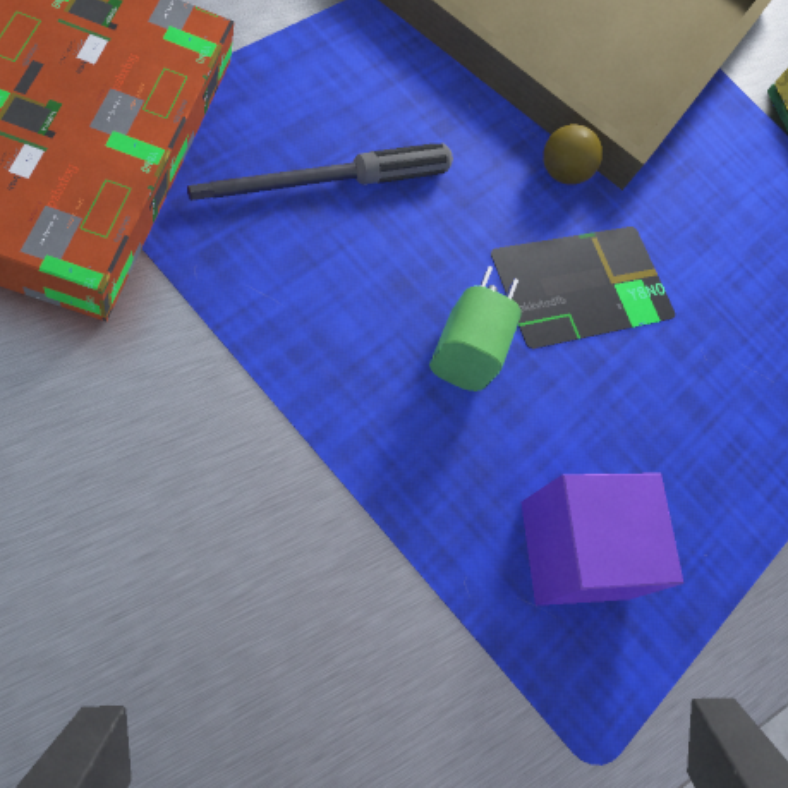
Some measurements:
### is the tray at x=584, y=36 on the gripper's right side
Yep

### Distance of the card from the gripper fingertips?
About 32.3 centimetres

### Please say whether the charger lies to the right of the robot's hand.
Yep

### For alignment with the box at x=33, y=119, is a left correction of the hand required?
Yep

